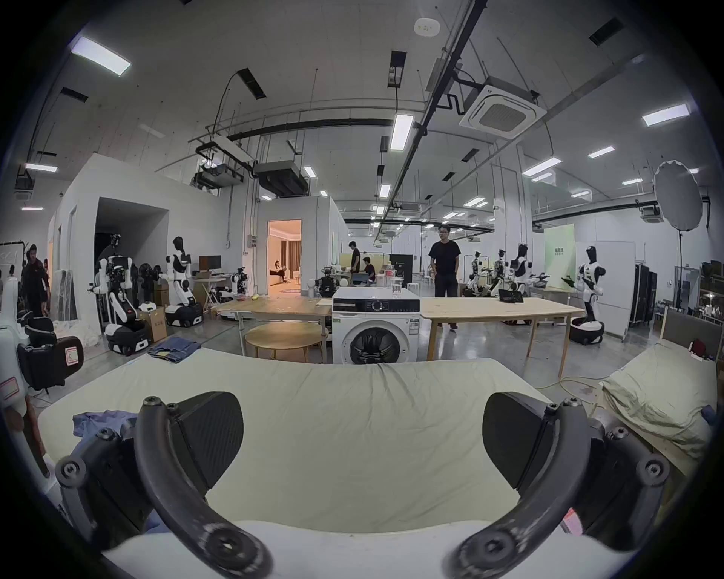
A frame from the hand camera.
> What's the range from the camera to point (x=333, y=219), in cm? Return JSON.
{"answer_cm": 666.8}
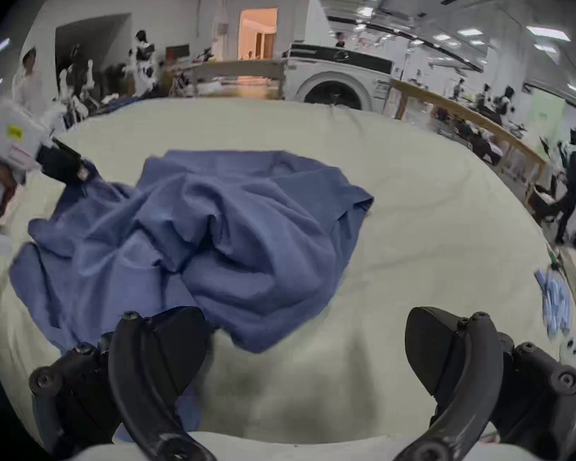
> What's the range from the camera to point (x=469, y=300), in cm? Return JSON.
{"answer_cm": 15.2}
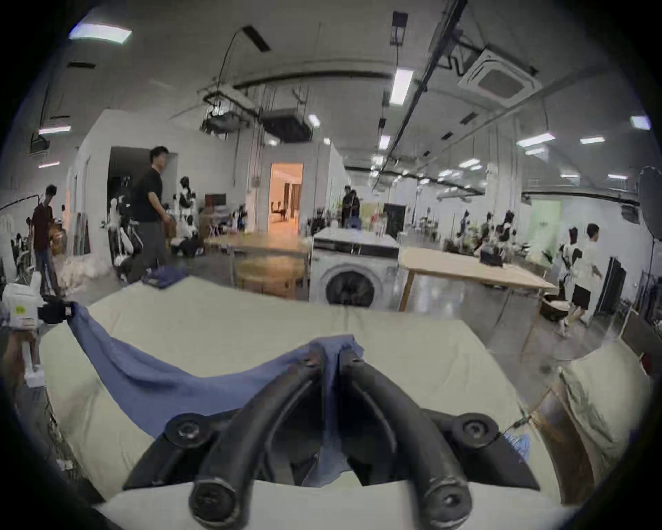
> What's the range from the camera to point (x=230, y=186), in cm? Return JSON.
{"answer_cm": 545.3}
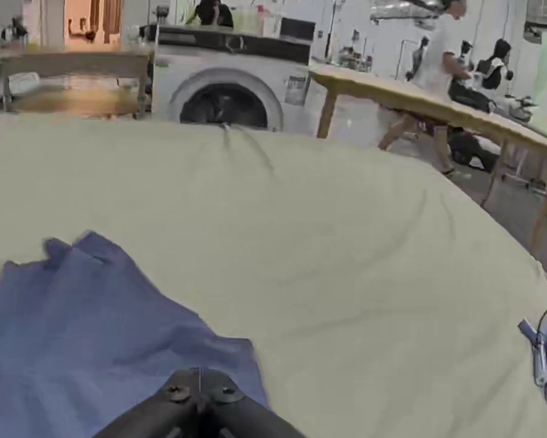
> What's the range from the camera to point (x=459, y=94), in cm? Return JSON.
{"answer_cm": 180.6}
